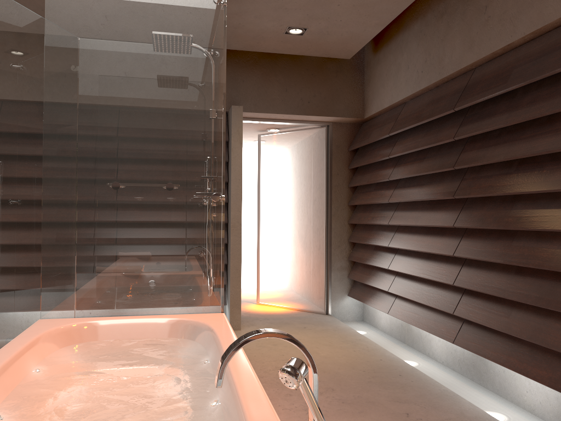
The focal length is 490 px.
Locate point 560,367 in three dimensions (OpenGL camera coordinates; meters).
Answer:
(1.35, -0.75, -2.33)

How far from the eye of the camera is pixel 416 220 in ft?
12.1

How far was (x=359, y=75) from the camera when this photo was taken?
4.86 metres

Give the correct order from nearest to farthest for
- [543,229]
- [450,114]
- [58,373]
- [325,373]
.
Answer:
[58,373]
[543,229]
[325,373]
[450,114]

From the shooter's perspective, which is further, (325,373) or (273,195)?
(273,195)

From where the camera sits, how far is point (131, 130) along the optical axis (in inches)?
97.9

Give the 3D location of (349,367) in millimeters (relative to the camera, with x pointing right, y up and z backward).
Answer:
(466, -1056, -3269)

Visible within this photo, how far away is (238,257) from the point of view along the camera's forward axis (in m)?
4.32

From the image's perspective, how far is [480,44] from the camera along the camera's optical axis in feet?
9.90

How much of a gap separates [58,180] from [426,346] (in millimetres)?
2922

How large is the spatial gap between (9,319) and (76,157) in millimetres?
1025

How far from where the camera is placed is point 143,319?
2.40m

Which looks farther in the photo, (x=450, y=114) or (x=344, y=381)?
(x=450, y=114)

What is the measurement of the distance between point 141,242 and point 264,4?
6.41ft

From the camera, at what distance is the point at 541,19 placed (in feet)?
8.26

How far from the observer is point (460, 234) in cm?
320

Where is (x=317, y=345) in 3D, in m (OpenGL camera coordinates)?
(0.29, -1.06, -3.82)

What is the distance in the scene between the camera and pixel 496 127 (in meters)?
2.75

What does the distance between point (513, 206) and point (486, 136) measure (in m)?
0.52

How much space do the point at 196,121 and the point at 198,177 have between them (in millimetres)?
294

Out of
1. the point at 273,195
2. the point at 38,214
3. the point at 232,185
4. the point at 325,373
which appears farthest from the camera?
the point at 273,195

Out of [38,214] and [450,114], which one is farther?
[450,114]

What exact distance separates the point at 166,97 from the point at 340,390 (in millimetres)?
1913
